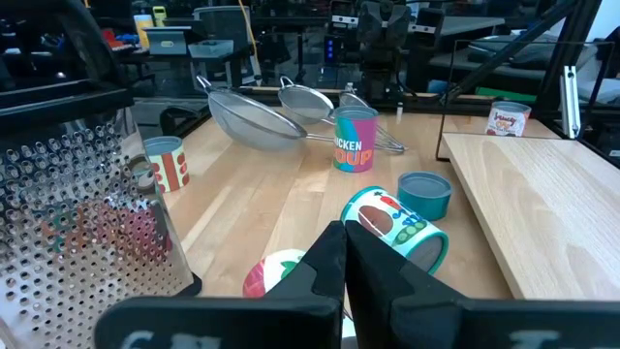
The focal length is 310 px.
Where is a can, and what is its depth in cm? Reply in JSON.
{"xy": [356, 117], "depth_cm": 45.4}
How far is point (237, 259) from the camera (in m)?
0.32
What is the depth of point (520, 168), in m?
0.39
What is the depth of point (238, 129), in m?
0.48
